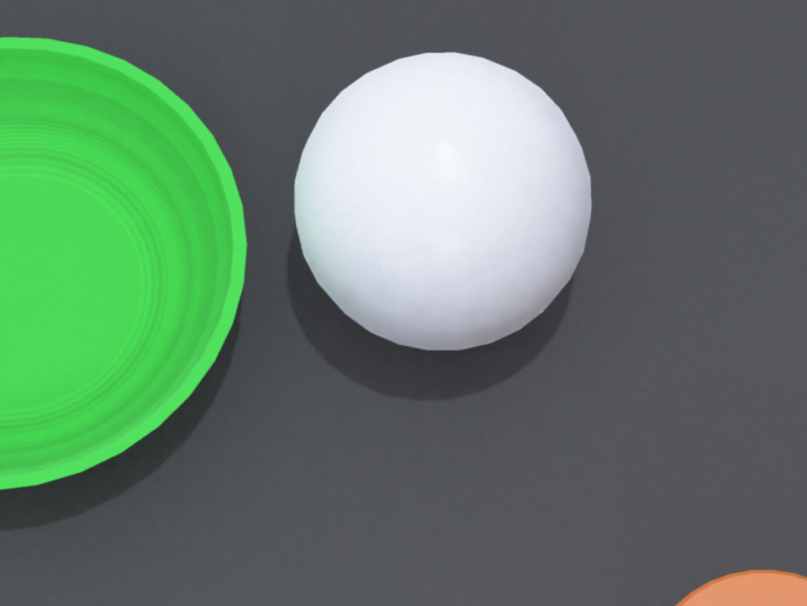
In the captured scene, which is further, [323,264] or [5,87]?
[5,87]

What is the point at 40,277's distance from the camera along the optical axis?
1.960 ft

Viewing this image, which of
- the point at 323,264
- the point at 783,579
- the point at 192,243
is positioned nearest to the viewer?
the point at 783,579

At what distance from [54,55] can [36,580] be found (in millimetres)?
125

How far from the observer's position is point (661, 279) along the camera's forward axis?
1.963 ft

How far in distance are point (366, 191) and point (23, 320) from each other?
0.10 m

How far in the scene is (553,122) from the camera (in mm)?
554

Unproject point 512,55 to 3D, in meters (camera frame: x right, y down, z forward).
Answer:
(0.027, -0.062, 0.623)

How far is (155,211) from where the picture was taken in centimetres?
60.0

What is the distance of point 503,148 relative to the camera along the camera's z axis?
0.54 meters

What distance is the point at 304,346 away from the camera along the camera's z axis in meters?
0.59

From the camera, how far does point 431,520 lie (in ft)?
1.89

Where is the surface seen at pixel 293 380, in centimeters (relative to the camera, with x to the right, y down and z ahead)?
(-2.6, 1.8, 59.0)

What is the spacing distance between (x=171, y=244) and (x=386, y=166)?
0.08m

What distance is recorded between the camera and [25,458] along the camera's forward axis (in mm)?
570

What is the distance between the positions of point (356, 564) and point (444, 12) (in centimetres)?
14.6

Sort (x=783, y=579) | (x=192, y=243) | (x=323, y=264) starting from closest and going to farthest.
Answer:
1. (x=783, y=579)
2. (x=323, y=264)
3. (x=192, y=243)

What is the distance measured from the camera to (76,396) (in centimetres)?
58.5

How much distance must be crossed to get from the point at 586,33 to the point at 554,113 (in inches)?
2.89

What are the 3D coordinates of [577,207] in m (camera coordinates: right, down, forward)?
(0.038, -0.021, 0.554)

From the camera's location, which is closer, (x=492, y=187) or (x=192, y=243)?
(x=492, y=187)

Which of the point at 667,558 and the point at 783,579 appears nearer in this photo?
the point at 783,579

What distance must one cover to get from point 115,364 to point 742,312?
0.15 metres
